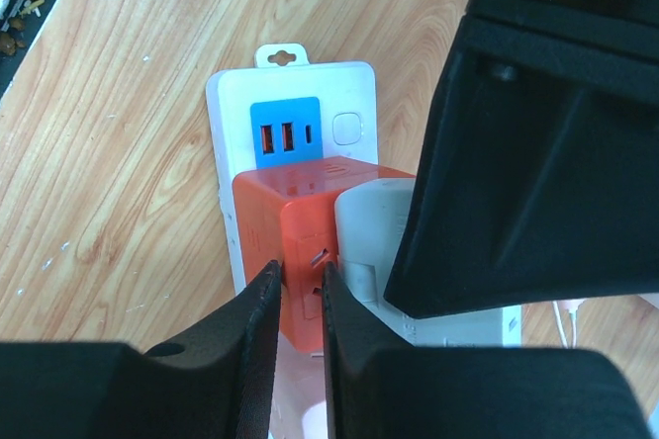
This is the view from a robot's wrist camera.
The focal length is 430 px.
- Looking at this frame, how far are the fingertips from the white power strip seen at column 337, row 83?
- around 9.2cm
